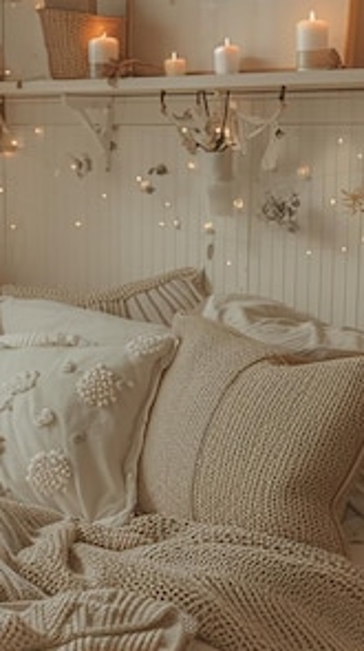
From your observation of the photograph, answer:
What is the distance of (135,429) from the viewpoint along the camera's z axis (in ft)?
8.00

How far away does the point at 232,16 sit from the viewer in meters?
2.86

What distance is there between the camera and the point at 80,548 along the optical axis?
2.00m

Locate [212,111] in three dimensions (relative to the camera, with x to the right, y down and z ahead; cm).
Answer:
(7, -48, 292)

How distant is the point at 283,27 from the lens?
2788 millimetres

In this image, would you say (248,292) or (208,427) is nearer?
(208,427)

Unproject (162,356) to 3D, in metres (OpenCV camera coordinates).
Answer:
(-0.04, 0.06, 2.52)

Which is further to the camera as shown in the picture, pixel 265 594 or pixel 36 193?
pixel 36 193

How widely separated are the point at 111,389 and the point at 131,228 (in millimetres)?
717

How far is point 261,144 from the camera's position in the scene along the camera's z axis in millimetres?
2869

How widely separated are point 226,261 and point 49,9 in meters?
0.69

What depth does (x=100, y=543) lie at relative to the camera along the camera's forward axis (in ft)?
6.84

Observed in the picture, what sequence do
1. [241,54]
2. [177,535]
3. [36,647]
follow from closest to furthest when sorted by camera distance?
[36,647]
[177,535]
[241,54]

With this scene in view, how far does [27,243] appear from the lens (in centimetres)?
326

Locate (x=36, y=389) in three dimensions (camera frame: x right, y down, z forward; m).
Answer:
(-0.28, 0.12, 2.49)

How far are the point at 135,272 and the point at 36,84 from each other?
49cm

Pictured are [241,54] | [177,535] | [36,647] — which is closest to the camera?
[36,647]

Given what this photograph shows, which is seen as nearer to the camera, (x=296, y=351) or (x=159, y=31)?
(x=296, y=351)

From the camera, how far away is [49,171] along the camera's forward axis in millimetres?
3195

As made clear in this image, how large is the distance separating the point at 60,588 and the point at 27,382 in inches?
27.7

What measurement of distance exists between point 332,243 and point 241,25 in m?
0.52

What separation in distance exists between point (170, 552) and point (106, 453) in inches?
16.3

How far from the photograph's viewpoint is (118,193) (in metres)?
3.09
